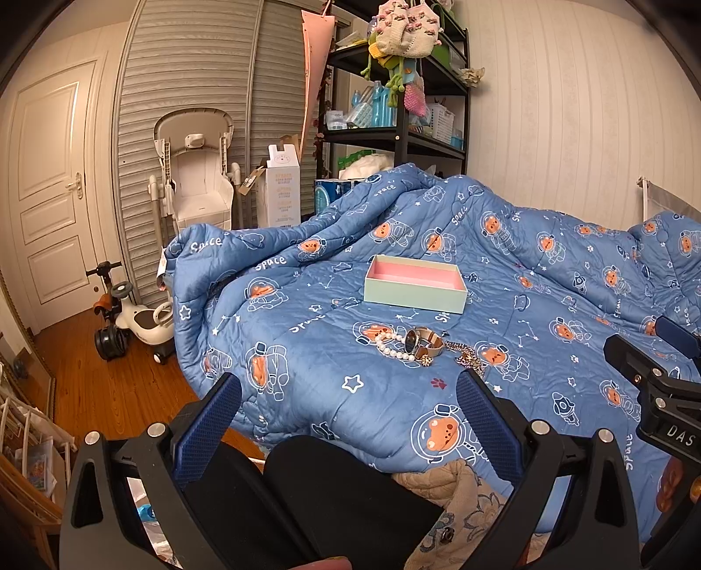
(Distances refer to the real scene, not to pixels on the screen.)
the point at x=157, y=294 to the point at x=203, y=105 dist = 120.7 cm.
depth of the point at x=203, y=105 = 113.5 cm.
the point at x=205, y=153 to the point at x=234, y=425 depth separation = 80.6 cm.
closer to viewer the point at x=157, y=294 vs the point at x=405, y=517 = The point at x=405, y=517.
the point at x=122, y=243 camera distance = 111.8 cm.
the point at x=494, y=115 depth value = 119.2 cm.
